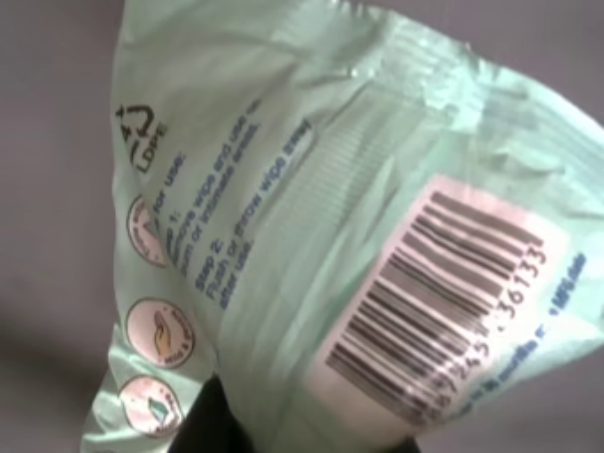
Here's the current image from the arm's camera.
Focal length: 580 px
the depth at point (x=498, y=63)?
13.1 cm.
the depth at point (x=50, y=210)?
14.2 cm.
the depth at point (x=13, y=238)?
14.4 cm.
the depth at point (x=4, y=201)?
14.1 cm.
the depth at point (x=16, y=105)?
13.5 cm.
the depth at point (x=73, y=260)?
14.6 cm.
